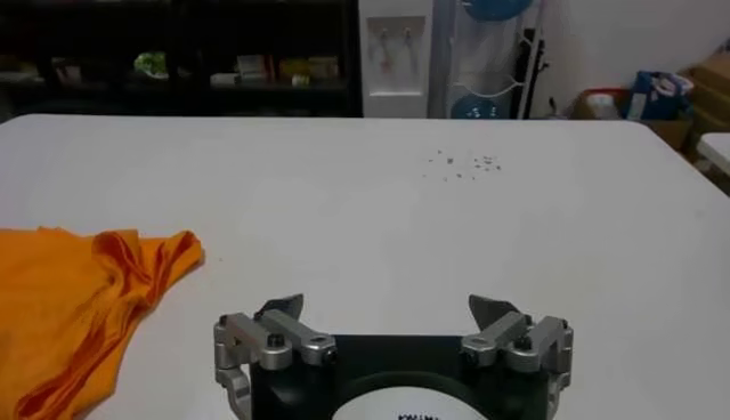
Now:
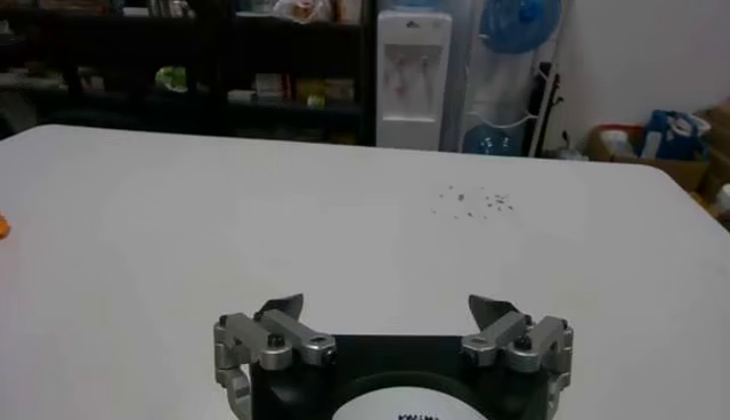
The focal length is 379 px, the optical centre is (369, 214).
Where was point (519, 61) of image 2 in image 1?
[503, 28]
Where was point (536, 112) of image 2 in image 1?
[522, 79]
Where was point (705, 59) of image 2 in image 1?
[688, 17]
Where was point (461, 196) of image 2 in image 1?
[450, 160]
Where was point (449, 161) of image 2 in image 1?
[438, 127]
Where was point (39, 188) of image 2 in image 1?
[28, 177]
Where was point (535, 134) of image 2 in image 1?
[522, 101]
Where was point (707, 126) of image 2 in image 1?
[691, 84]
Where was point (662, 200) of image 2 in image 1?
[645, 153]
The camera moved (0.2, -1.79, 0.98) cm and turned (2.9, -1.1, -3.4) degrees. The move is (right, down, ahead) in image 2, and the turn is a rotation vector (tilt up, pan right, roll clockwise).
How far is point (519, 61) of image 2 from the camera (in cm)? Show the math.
Same point in image 1: (503, 28)
Lens distortion: small
With the camera's turn undone = (503, 28) rotated by (-2.9, 1.1, 3.4) degrees = (518, 58)
Disparity in y = 58 - 61 = -3 px, too small to triangulate
Depth ≈ 180.6 cm
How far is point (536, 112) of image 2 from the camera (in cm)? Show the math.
Same point in image 1: (522, 79)
Lens distortion: small
With the camera's turn undone = (522, 79) rotated by (-2.9, 1.1, 3.4) degrees = (535, 109)
Disparity in y = 109 - 112 = -3 px, too small to triangulate
Depth ≈ 172.7 cm
